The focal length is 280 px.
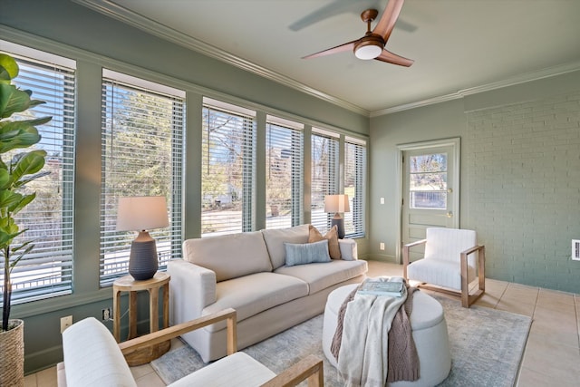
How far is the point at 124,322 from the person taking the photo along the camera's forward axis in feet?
8.22

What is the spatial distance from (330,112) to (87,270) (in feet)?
13.0

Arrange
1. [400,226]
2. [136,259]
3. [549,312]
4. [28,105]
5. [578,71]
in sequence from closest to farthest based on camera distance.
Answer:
[28,105] → [136,259] → [549,312] → [578,71] → [400,226]

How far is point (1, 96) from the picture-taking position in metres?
1.56

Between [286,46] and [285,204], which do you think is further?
[285,204]

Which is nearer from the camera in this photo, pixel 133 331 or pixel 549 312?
pixel 133 331

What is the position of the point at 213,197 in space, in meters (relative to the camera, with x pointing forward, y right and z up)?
(3.26, -0.88, -0.04)

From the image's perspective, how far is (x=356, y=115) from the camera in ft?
17.6

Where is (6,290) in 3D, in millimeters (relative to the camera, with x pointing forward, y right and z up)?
(1762, -1767, -605)

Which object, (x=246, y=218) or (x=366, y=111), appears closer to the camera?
(x=246, y=218)

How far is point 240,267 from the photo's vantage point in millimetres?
2883

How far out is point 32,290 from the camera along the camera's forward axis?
2.16 m

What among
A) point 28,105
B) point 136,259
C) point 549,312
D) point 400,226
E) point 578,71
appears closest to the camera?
point 28,105

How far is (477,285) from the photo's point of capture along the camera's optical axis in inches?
155

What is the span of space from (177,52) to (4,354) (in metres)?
2.77

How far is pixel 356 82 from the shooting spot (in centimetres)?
418

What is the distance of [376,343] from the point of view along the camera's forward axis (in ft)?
5.85

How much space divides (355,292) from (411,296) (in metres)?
0.44

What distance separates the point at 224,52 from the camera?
10.6ft

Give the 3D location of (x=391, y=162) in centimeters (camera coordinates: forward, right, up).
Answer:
(536, 193, 58)

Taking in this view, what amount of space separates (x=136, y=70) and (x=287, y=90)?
2059mm

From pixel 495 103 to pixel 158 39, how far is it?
15.1 ft

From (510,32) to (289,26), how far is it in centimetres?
224
